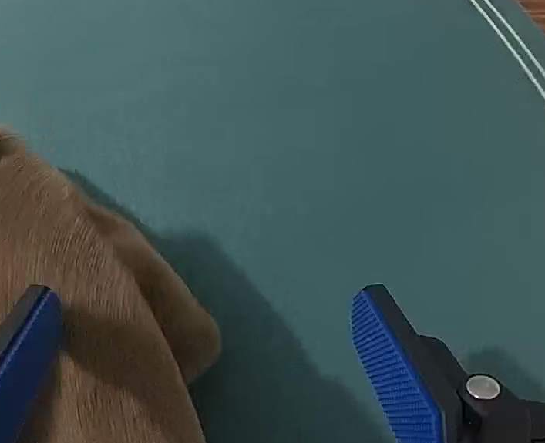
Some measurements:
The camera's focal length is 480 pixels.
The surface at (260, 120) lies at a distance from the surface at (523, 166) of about 15.2 cm.
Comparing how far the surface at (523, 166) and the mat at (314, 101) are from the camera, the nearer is the surface at (523, 166).
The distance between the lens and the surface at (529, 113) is 25.1 cm.
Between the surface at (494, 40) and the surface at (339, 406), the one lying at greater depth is the surface at (494, 40).
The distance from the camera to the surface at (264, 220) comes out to 23.1 cm.
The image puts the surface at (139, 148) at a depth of 26.3 cm.
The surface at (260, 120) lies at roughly 26.5 cm from the camera.
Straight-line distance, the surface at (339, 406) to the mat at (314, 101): 16.9 cm.
